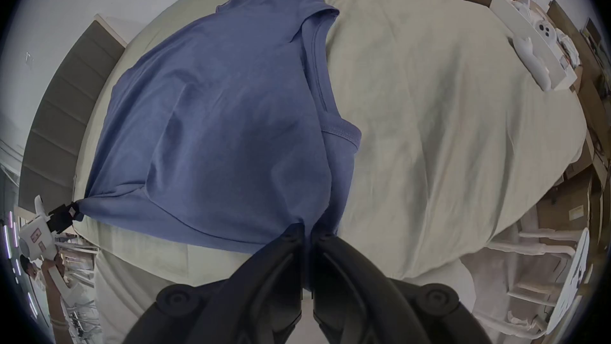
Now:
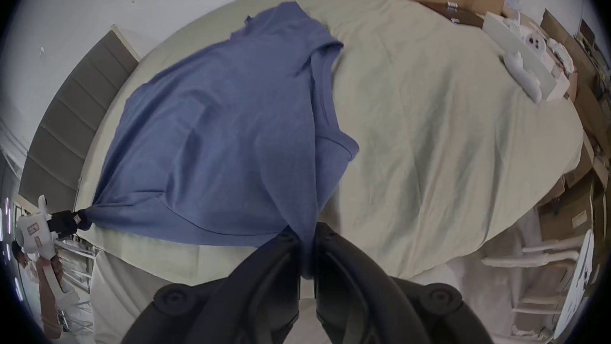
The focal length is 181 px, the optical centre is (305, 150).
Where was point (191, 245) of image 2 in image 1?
[178, 241]
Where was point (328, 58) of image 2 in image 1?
[321, 28]
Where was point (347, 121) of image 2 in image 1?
[345, 99]
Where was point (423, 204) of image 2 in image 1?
[431, 197]
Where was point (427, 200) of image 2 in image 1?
[435, 192]
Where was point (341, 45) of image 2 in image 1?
[336, 12]
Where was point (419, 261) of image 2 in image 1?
[423, 258]
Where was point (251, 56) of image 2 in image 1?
[237, 30]
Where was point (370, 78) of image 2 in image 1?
[371, 51]
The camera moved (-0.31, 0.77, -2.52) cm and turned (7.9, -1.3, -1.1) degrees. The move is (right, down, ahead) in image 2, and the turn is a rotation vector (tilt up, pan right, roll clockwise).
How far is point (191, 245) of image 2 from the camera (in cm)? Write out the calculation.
Same point in image 1: (178, 241)
Lens distortion: too large to triangulate
Estimated depth ≈ 16.6 cm
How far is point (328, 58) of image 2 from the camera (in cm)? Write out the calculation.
Same point in image 1: (321, 28)
Lens distortion: too large to triangulate
Estimated depth ≈ 25.8 cm
